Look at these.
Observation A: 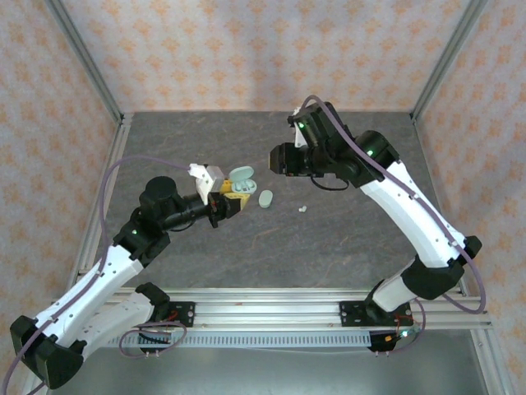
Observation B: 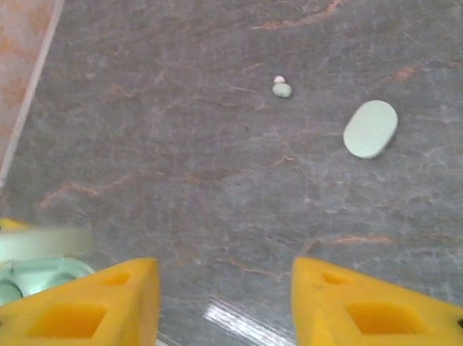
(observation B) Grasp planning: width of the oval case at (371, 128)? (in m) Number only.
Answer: 0.04
